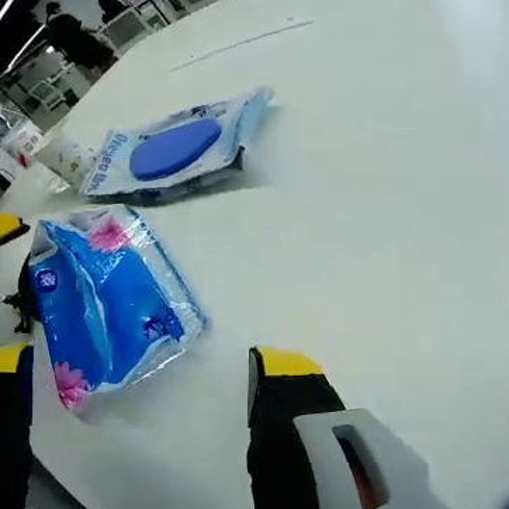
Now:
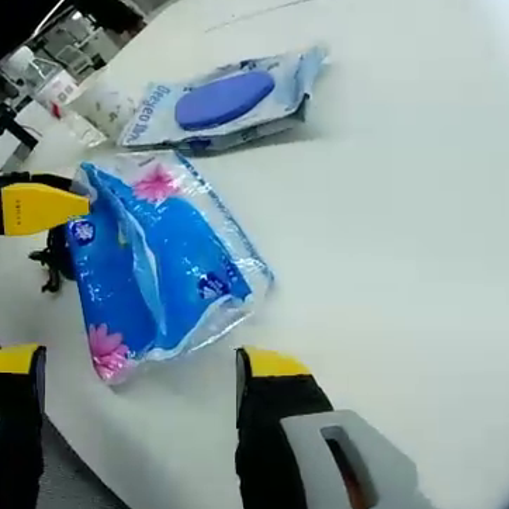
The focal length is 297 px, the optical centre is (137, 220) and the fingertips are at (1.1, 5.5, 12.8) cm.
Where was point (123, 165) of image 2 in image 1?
[78, 219]
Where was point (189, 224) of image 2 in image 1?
[135, 272]
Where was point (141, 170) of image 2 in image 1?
[95, 223]
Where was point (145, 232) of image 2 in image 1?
[95, 283]
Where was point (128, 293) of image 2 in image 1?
[84, 334]
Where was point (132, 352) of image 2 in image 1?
[92, 385]
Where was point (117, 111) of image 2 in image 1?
[78, 161]
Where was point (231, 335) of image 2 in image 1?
[166, 370]
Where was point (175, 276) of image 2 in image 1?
[122, 319]
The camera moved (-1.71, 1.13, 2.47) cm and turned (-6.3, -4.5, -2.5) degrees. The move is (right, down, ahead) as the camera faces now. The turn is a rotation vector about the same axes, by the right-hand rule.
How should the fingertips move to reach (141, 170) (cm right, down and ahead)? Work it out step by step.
Same point in image 1: (95, 223)
Lens distortion: small
Without the rotation = (95, 223) rotated by (6.3, 4.5, 2.5) degrees = (119, 189)
Disparity in x = 119 − 141 = -22 px
Pixels from centre = 119 − 137 = -18 px
Depth = (focal length × move right − pixels from centre × move ahead) / disparity = (297 × (-1.71) − (-18) × 2.47) / (-22) = (-507.87 − (-44.46)) / (-22) = -463.41 / (-22) = 21.1 cm
Right of the camera = (x − centre x) × depth / focal length = (141 − 137) × 21.1 / 297 = 0.3 cm
Down from the camera = (y − centre y) × depth / focal length = (170 − 220) × 21.1 / 297 = -3.6 cm
Offset = (right, down, depth) − fingertips = (0.3, -3.6, 21.1) − (1.1, 5.5, 12.8) = (-0.8, -9.1, 8.3) cm
Between the fingers? no
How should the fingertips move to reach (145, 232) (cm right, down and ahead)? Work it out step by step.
Same point in image 1: (95, 283)
Lens distortion: small
Without the rotation = (95, 283) rotated by (6.3, 4.5, 2.5) degrees = (117, 248)
Disparity in x = 117 − 145 = -28 px
Pixels from centre = 117 − 137 = -20 px
Depth = (focal length × move right − pixels from centre × move ahead) / disparity = (297 × (-1.71) − (-20) × 2.47) / (-28) = (-507.87 − (-49.4)) / (-28) = -458.47 / (-28) = 16.4 cm
Right of the camera = (x − centre x) × depth / focal length = (145 − 137) × 16.4 / 297 = 0.4 cm
Down from the camera = (y − centre y) × depth / focal length = (232 − 220) × 16.4 / 297 = 0.7 cm
Offset = (right, down, depth) − fingertips = (0.4, 0.7, 16.4) − (1.1, 5.5, 12.8) = (-0.7, -4.8, 3.6) cm
Between the fingers? no
